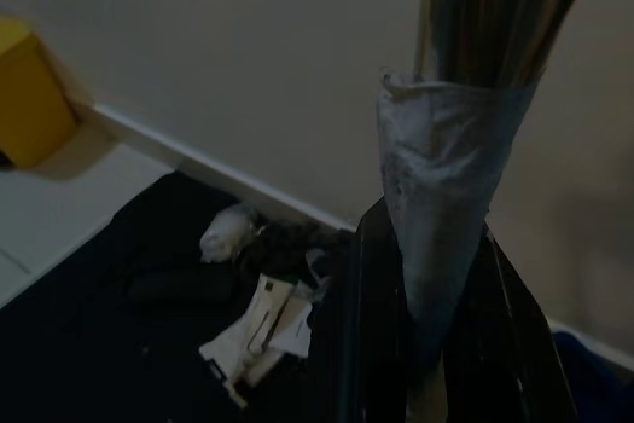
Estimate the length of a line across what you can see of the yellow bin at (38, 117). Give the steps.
Actual span ~ 23.9 cm
Edge pixels: (38, 41), (38, 163)
Apparent span = 163 - 41 = 122 px
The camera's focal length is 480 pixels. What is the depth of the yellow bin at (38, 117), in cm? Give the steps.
Distance from the camera = focal length * actual span / apparent span = 480 * 23.9 / 122 = 94.0 cm
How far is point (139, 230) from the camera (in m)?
0.85
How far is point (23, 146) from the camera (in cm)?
92.3
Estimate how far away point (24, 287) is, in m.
0.78
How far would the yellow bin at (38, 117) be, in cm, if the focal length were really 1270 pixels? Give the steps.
Distance from the camera = focal length * actual span / apparent span = 1270 * 23.9 / 122 = 248.8 cm
